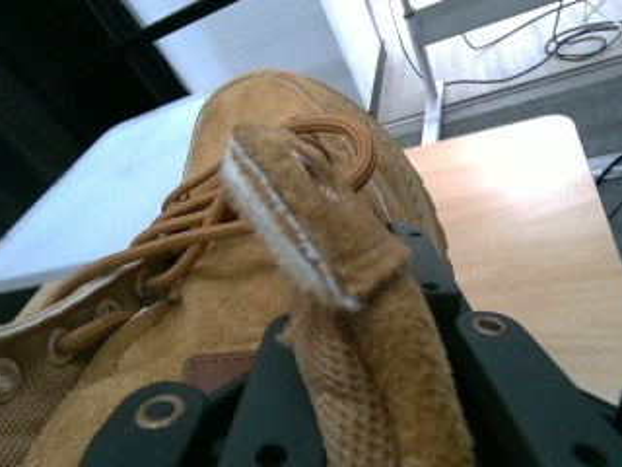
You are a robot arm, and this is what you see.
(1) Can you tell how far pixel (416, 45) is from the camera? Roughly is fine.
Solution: Estimated at 1.62 m.
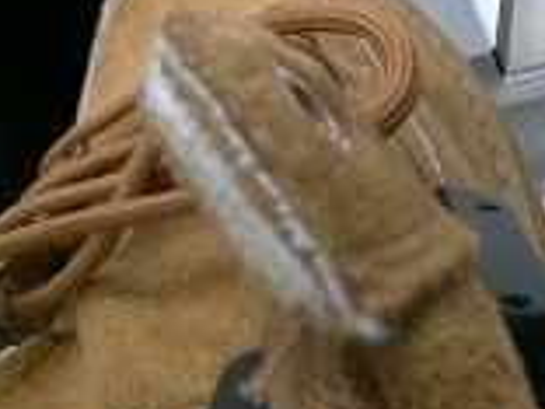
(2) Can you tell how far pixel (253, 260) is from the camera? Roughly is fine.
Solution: Estimated at 0.07 m.
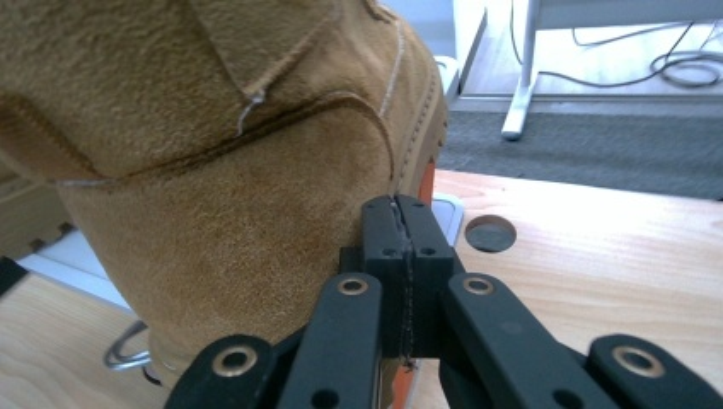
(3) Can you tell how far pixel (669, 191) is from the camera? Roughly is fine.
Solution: Estimated at 1.09 m.
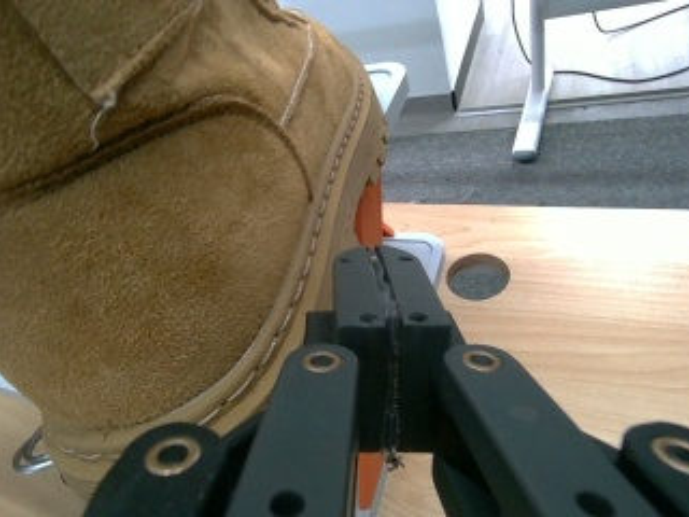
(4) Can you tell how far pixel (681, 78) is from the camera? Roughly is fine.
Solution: Estimated at 1.45 m.
